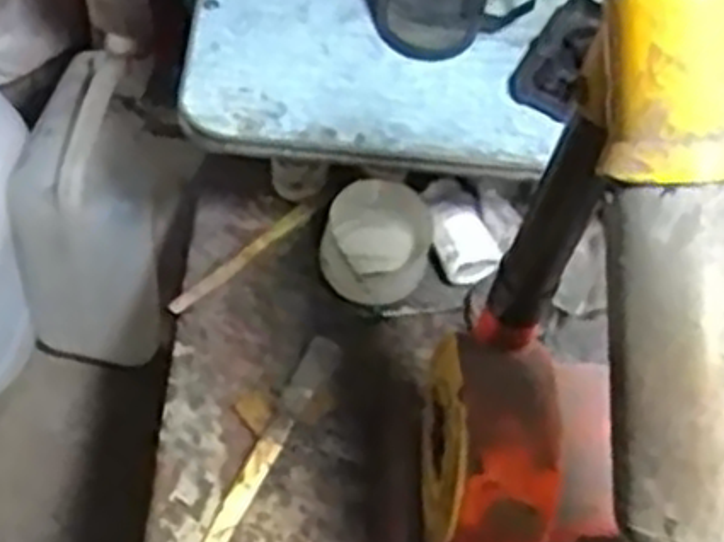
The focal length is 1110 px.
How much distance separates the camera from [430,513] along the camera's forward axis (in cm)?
70.7

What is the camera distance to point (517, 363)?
2.186 ft

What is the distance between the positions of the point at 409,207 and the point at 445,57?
0.455 feet

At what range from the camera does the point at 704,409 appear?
1.424 ft

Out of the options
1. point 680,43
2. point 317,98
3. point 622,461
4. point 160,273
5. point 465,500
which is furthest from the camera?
point 160,273

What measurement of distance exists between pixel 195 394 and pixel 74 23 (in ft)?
2.392

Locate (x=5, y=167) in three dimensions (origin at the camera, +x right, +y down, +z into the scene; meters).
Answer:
(-0.354, -0.102, 1.081)

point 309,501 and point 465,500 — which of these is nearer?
point 465,500

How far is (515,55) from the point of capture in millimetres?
842

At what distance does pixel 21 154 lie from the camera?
1.083 m

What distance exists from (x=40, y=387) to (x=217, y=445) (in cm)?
49.3

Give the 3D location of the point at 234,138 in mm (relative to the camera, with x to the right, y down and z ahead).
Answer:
(-91, -93, 777)

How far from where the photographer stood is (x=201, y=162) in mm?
1047

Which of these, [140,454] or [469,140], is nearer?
[469,140]

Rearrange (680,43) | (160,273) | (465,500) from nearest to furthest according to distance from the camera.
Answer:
(680,43), (465,500), (160,273)

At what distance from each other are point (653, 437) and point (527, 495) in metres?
0.208

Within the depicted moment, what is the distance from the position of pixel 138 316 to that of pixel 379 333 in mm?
404

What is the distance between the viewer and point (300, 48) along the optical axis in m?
0.822

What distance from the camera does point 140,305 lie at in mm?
1211

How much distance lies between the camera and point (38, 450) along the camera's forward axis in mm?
1234

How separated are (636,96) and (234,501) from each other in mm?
498

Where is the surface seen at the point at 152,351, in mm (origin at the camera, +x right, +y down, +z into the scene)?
(-242, 93, 1269)

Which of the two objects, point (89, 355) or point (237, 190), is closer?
point (237, 190)
